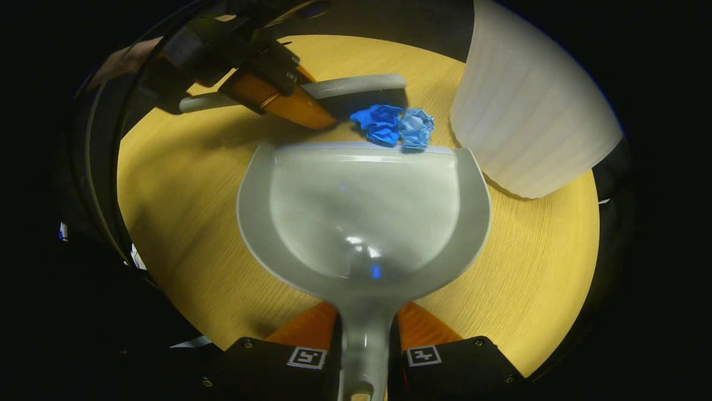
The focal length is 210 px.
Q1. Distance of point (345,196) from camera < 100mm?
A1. nope

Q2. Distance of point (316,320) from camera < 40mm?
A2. nope

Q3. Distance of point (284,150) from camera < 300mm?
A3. yep

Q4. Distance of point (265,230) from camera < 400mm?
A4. yep

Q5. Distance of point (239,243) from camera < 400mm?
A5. yep

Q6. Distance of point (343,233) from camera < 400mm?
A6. yep

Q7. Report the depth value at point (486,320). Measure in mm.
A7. 136

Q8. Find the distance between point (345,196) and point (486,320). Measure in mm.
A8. 201

